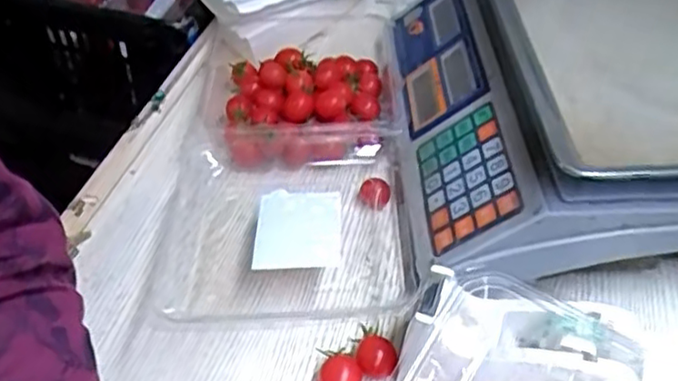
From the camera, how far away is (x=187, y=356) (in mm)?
448

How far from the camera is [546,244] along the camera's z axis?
42.3 centimetres

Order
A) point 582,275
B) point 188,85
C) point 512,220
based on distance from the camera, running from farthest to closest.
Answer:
point 188,85 > point 582,275 > point 512,220

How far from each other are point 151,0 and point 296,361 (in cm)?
67.5

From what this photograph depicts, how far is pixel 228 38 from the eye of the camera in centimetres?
69.8

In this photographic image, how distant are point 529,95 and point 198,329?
0.299m

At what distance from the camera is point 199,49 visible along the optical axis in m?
0.697

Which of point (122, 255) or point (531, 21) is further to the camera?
point (531, 21)

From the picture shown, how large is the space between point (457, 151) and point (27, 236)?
319mm

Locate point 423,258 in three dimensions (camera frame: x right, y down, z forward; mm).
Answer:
(61, 49, 471)

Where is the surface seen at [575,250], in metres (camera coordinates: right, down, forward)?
(0.153, 0.039, 0.426)

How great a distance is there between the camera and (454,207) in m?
0.469

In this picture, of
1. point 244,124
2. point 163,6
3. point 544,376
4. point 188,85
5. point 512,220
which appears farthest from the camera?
point 163,6

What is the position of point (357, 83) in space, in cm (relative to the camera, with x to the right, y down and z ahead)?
(1.8, -10.5, 63.6)

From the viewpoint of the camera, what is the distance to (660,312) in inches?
18.20

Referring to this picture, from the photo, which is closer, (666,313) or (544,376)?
(544,376)

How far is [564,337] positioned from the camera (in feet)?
1.200

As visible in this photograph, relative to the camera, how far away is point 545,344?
37.3 cm

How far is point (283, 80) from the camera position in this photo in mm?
634

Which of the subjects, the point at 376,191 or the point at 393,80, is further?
the point at 393,80

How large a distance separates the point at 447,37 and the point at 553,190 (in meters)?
0.252

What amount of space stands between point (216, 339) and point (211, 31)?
372mm

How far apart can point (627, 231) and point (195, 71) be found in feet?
1.526
